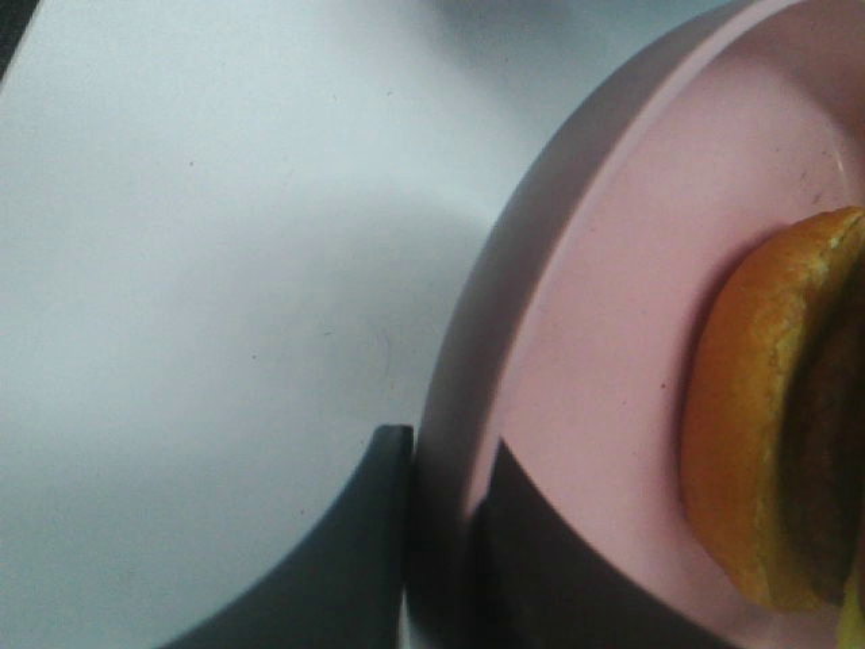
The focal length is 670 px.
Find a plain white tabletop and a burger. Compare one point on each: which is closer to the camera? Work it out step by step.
Plain white tabletop: at (203, 269), depth ≈ 24.5 cm
Burger: at (771, 434), depth ≈ 14.9 cm
Comparison: 14.9 < 24.5
Closer: burger
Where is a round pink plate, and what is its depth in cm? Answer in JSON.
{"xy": [595, 338], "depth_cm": 14.8}
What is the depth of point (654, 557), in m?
0.163
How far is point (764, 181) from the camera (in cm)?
16.4
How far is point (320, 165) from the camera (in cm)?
26.8
